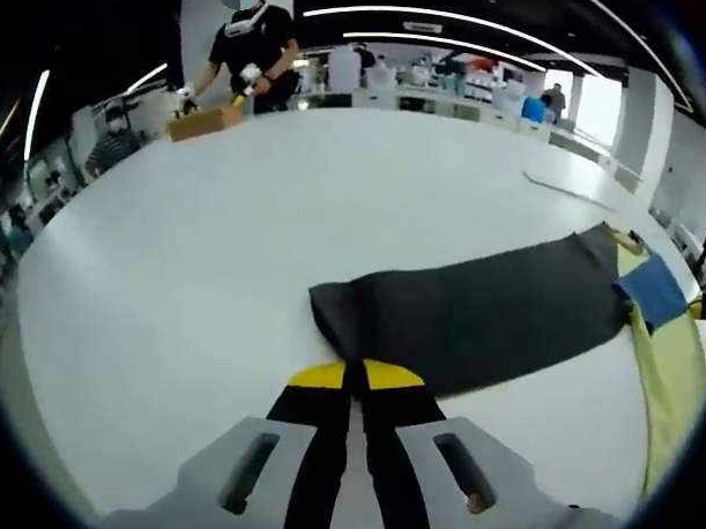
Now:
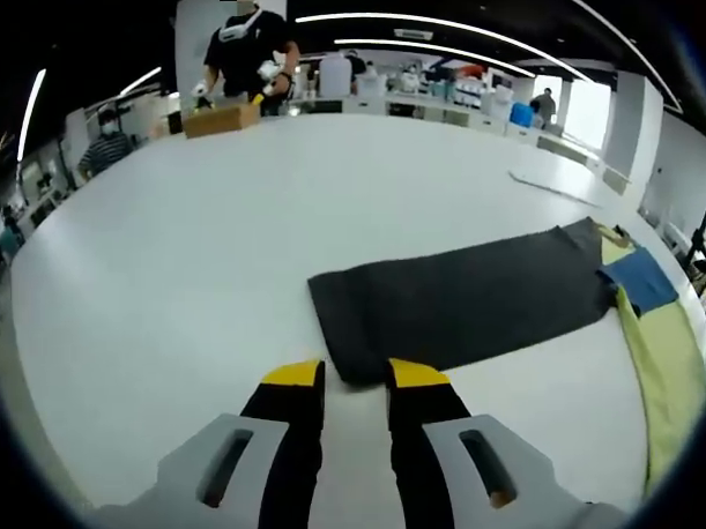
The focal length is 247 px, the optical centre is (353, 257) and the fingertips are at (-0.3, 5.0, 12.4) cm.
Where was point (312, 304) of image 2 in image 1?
[315, 314]
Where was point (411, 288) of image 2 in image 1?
[420, 301]
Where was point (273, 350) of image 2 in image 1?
[277, 359]
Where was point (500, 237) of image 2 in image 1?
[515, 246]
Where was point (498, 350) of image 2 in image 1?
[510, 373]
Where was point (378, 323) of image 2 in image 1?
[383, 341]
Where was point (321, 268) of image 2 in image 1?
[323, 278]
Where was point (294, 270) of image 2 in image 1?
[294, 278]
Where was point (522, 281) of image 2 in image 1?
[537, 296]
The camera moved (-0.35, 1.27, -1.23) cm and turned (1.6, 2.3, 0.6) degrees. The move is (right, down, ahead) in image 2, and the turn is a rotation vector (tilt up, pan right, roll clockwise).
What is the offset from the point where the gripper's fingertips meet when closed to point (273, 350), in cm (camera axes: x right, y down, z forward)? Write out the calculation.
In image 1: (277, 359)
Lens distortion: too large to triangulate
Estimated depth ≈ 13.9 cm
Right of the camera ≈ -5.0 cm
Down from the camera ≈ 5.7 cm
From the fingertips = (right, down, depth) - fingertips = (-5.0, 5.7, 13.9) - (-0.3, 5.0, 12.4) = (-4.7, 0.7, 1.5) cm
Between the fingers? maybe
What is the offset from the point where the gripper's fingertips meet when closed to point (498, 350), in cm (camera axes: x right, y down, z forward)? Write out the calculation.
In image 1: (510, 373)
Lens distortion: too large to triangulate
Estimated depth ≈ 13.4 cm
Right of the camera ≈ 9.6 cm
Down from the camera ≈ 6.1 cm
From the fingertips = (right, down, depth) - fingertips = (9.6, 6.1, 13.4) - (-0.3, 5.0, 12.4) = (9.9, 1.1, 1.0) cm
Between the fingers? no
